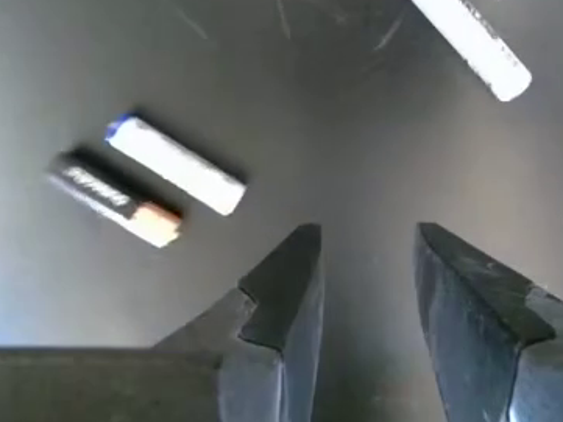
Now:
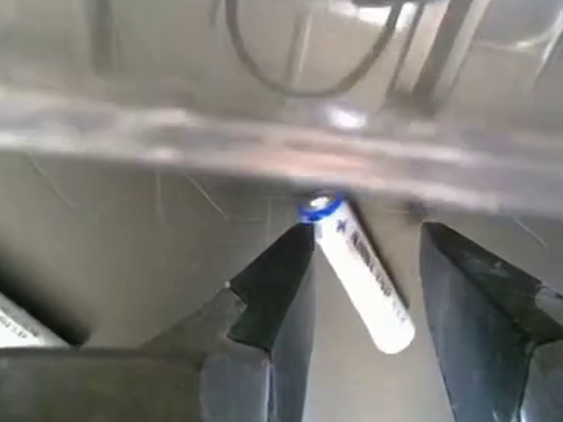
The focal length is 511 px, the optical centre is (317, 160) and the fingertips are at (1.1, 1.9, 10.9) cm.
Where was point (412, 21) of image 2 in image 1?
out of view
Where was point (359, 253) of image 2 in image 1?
out of view
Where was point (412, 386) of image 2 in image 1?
[540, 142]
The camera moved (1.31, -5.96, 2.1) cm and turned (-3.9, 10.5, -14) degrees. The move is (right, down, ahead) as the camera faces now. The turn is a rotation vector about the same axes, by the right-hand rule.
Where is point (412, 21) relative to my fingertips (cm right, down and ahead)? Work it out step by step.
Match in image 1: out of view, so can't triangulate
Depth ≈ 10.0 cm
Right of the camera = (x − centre x) × depth ÷ focal length = (412 − 317) × 10.0 ÷ 511 = 1.9 cm
Down from the camera = (y − centre y) × depth ÷ focal length = (21 − 160) × 10.0 ÷ 511 = -2.7 cm
From the fingertips = (right, down, depth) − fingertips = (1.9, -2.7, 10.0) − (1.1, 1.9, 10.9) = (0.8, -4.6, -0.9) cm
Between the fingers? no
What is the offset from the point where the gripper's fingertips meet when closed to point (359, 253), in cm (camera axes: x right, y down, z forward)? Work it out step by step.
Match in image 1: out of view, so can't triangulate
Depth ≈ 11.4 cm
Right of the camera = (x − centre x) × depth ÷ focal length = (359 − 317) × 11.4 ÷ 511 = 0.9 cm
Down from the camera = (y − centre y) × depth ÷ focal length = (253 − 160) × 11.4 ÷ 511 = 2.1 cm
From the fingertips = (right, down, depth) − fingertips = (0.9, 2.1, 11.4) − (1.1, 1.9, 10.9) = (-0.2, 0.2, 0.5) cm
Between the fingers? yes
